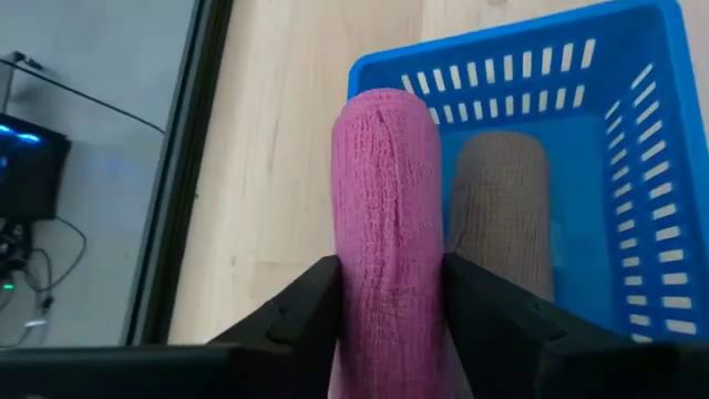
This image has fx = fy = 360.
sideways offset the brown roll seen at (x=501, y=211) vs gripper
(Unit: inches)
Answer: I need to move sideways to line up with the brown roll seen at (x=501, y=211), and the move is 1.6 inches right.
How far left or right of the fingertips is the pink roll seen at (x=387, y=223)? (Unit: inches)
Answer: The left/right displacement of the pink roll seen at (x=387, y=223) relative to the tool tip is 0.1 inches left.
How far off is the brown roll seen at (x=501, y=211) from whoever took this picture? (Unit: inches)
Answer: The distance between the camera and the brown roll seen at (x=501, y=211) comes out to 5.0 inches.
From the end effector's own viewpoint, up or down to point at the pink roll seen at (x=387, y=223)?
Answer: For the fingers to point right at the pink roll seen at (x=387, y=223), the wrist-cam view says move up.
